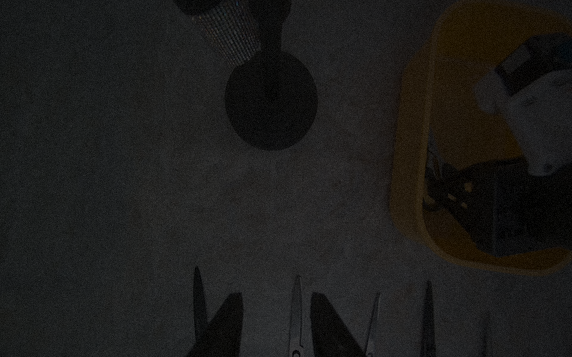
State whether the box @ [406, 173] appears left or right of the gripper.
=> right
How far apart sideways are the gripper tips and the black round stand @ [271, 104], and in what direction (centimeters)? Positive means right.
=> -1.1
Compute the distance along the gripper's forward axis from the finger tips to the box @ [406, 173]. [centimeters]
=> 12.5
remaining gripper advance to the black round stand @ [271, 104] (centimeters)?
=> 17.6
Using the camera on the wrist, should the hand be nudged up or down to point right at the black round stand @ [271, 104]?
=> up
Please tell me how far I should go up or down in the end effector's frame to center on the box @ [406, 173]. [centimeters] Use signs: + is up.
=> 0.4
